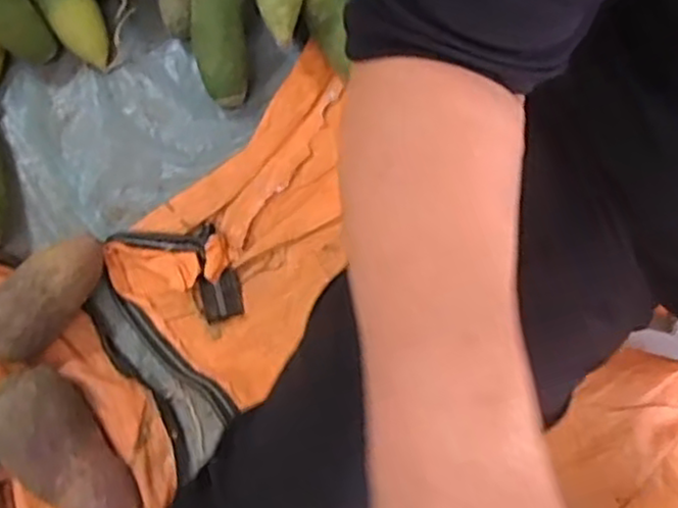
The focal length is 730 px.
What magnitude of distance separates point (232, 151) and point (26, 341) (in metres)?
0.280

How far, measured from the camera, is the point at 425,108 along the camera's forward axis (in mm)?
259

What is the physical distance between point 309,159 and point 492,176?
516mm

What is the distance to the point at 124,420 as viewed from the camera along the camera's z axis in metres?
0.703

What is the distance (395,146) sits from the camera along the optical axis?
0.842 ft

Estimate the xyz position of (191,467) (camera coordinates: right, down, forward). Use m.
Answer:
(-0.140, 0.200, 0.703)

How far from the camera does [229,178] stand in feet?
2.508

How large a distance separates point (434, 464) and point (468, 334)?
0.132 feet

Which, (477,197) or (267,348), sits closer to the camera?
(477,197)

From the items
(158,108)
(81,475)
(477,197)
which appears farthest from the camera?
(158,108)

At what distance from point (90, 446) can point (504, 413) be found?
21.22 inches

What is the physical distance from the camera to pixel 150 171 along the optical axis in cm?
78.3

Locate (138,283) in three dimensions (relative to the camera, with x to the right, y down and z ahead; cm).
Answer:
(-20.6, 2.8, 75.1)

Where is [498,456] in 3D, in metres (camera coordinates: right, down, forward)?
(0.042, 0.053, 0.198)

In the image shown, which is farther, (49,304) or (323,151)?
(323,151)

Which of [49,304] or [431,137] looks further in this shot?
[49,304]

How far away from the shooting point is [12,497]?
70.8 centimetres

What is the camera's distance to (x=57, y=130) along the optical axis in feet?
2.616

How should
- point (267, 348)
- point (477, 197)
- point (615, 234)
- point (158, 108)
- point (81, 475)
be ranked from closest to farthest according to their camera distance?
point (477, 197) < point (615, 234) < point (81, 475) < point (267, 348) < point (158, 108)

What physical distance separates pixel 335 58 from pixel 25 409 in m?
0.454

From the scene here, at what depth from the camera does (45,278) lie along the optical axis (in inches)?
27.09

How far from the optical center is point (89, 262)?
70.1 cm

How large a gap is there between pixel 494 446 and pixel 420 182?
93 millimetres
